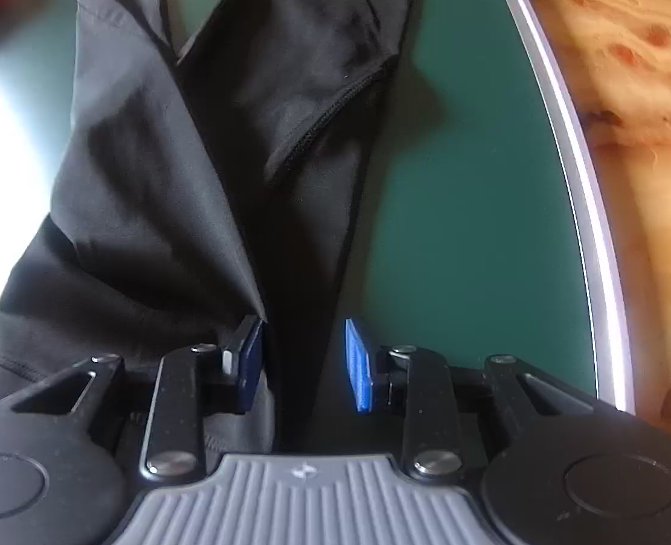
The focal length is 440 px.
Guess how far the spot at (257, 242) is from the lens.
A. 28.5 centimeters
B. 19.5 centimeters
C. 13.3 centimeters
B

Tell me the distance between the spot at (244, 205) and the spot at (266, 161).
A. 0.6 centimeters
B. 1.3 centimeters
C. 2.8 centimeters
C

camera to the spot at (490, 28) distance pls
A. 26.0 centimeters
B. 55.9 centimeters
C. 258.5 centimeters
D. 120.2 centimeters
A

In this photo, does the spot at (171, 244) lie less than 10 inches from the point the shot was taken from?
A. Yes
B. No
A

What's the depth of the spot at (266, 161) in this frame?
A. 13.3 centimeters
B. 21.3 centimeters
B

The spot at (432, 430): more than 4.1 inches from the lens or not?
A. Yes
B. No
B

